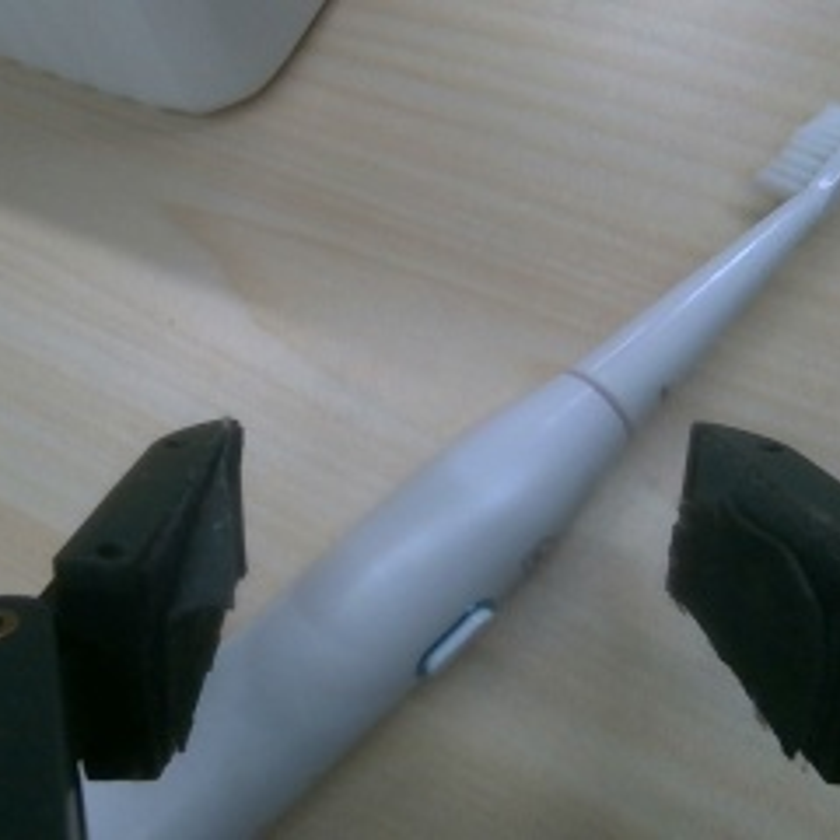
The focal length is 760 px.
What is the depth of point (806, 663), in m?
0.072
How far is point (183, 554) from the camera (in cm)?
7.6
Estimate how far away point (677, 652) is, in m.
0.128
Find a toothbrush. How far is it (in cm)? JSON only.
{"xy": [390, 603], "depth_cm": 11.8}
